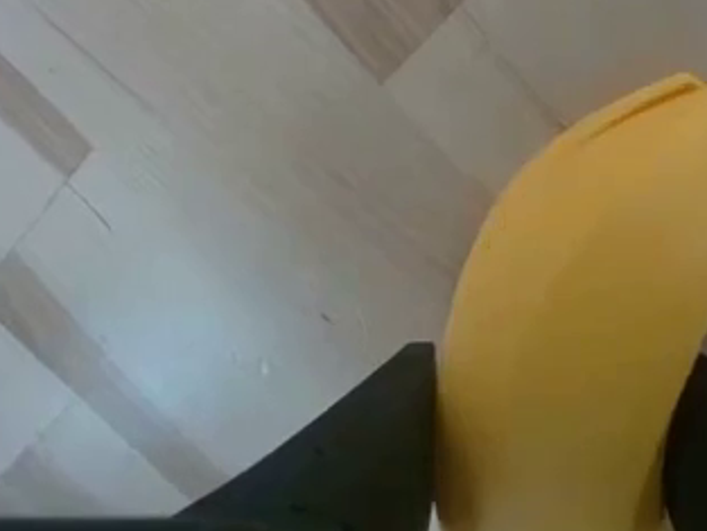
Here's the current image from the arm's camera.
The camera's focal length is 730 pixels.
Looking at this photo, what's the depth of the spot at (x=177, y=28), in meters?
~0.113 meters
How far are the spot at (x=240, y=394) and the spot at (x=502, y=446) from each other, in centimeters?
~6.2 centimeters
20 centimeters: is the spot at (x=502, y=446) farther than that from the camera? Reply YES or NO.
NO
